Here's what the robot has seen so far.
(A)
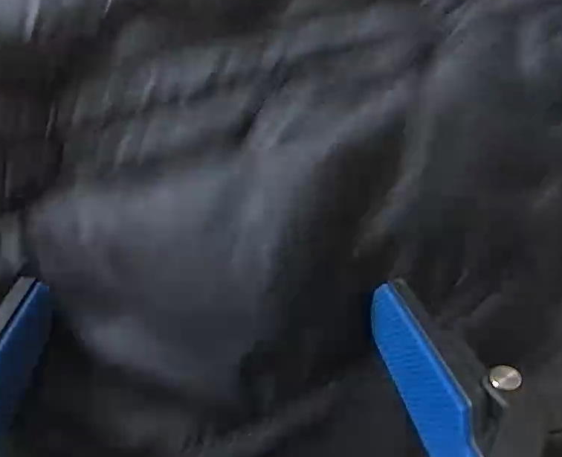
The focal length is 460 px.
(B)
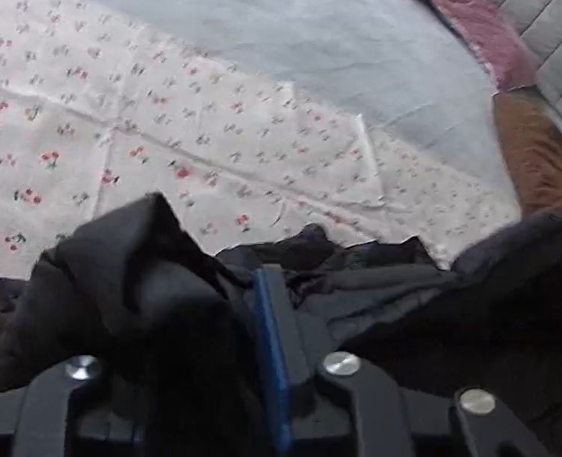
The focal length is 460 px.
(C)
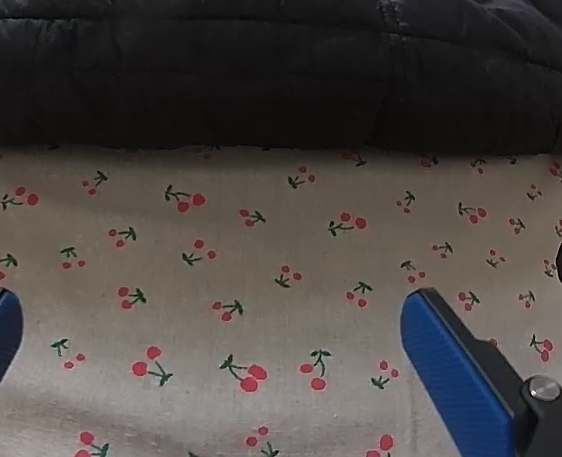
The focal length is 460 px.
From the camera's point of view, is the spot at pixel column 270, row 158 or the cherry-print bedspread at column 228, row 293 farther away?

spot at pixel column 270, row 158

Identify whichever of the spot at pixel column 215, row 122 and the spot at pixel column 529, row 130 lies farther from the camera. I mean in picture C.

spot at pixel column 529, row 130

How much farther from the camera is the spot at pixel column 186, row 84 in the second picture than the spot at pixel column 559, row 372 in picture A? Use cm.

26.7

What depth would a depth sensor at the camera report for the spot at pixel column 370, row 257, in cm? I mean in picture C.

22.1

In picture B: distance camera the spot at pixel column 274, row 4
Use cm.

65.5

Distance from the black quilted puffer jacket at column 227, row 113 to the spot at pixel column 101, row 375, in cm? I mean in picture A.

9.9

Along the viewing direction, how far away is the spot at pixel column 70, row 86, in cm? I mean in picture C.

17.9

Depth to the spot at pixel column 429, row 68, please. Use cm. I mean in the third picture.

20.8

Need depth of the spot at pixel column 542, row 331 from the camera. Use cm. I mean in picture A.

14.8

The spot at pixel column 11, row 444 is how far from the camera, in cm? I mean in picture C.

15.3

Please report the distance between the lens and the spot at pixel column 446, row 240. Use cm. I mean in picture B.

50.9

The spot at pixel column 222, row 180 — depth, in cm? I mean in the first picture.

13.8

